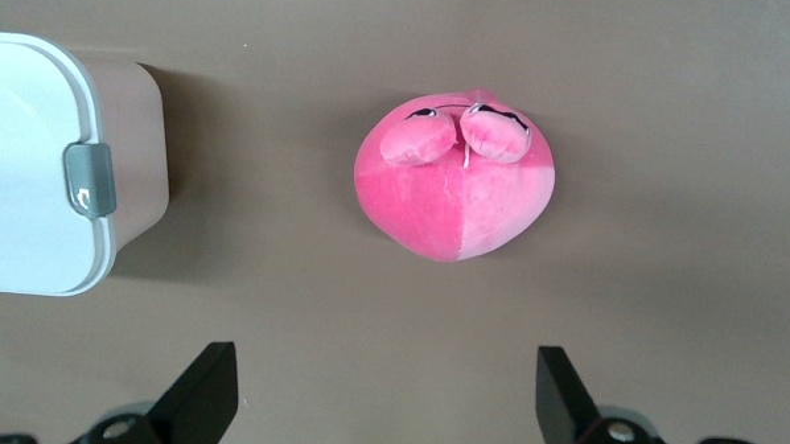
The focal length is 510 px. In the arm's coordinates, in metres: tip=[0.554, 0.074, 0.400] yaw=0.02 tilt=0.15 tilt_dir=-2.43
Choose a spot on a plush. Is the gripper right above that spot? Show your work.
Plush: pixel (453, 169)
Where the gripper would land: (446, 179)
Error right in the image ≈ 0.006 m
Error up in the image ≈ 0.008 m
Image right, in the arm's axes = (cos(yaw), sin(yaw)) = (cos(0.02), sin(0.02)) = (1.000, 0.020)
Image up, in the arm's axes = (-sin(yaw), cos(yaw)) = (-0.020, 1.000)
Move = error right * image right + error up * image up = 0.006 * (1.000, 0.020) + 0.008 * (-0.020, 1.000) = (0.006, 0.008) m
Target = tip + move = (0.554, 0.074) + (0.006, 0.008) = (0.560, 0.082) m
Length of the move = sqrt(0.006^2 + 0.008^2) = 0.010 m
Lined up (within 0.02 m)? 0.010 < 0.02, so yes
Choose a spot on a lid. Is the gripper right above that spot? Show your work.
Lid: pixel (57, 177)
Where the gripper would land: (446, 179)
Error right in the image ≈ -0.331 m
Error up in the image ≈ 0.001 m
Image right, in the arm's axes = (cos(yaw), sin(yaw)) = (cos(0.02), sin(0.02)) = (1.000, 0.020)
Image up, in the arm's axes = (-sin(yaw), cos(yaw)) = (-0.020, 1.000)
Move = error right * image right + error up * image up = -0.331 * (1.000, 0.020) + 0.001 * (-0.020, 1.000) = (-0.331, -0.006) m
Target = tip + move = (0.554, 0.074) + (-0.331, -0.006) = (0.223, 0.068) m
Length of the move = sqrt((-0.331)^2 + (-0.006)^2) = 0.331 m
Lined up (within 0.02 m)? 0.331 >= 0.02, so no
